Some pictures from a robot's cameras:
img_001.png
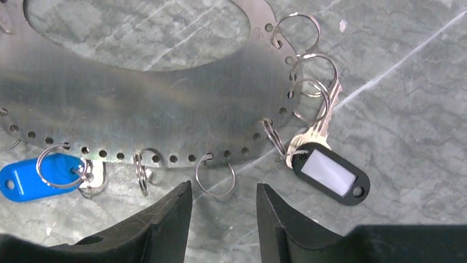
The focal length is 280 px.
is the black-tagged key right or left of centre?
right
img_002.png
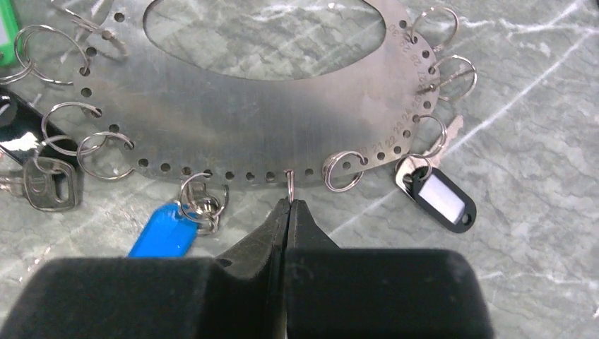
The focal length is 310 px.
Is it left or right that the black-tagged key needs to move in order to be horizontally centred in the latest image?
right
